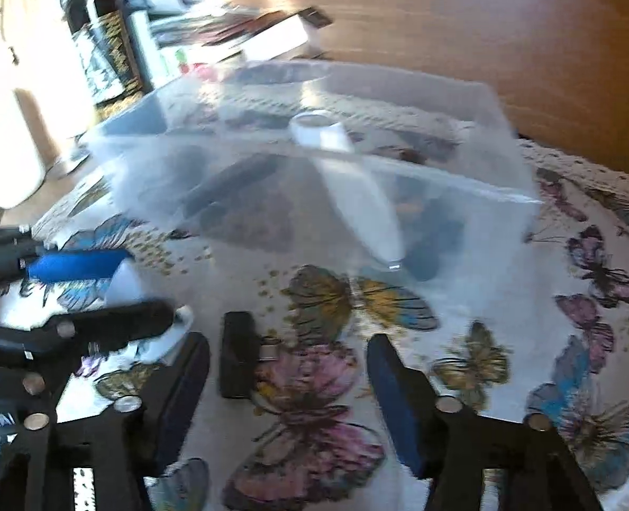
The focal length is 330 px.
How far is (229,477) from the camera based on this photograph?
0.341 ft

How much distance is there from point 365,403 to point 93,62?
0.365m

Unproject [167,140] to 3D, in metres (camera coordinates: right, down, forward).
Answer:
(-0.072, -0.058, 0.144)

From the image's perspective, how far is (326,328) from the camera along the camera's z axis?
15.3cm

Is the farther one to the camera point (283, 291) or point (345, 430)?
point (283, 291)

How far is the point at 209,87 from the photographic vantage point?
292mm

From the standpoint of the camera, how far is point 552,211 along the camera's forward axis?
0.688ft

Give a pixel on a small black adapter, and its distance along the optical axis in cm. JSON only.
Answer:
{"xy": [237, 353], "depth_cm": 14.3}

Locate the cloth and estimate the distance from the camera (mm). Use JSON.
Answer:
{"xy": [558, 334], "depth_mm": 140}

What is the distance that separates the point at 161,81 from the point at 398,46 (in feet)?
0.888

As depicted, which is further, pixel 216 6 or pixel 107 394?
pixel 216 6

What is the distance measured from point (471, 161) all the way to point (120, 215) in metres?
0.286

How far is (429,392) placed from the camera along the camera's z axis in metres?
0.083

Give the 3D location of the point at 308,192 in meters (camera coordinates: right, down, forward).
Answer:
(-0.003, -0.028, 0.143)

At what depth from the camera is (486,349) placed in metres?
0.140

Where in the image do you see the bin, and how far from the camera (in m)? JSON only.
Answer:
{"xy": [321, 164], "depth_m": 0.128}

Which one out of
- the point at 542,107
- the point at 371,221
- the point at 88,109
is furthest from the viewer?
the point at 88,109

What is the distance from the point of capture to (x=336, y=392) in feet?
0.429

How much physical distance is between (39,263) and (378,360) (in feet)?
0.506

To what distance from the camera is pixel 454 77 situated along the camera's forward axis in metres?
0.312
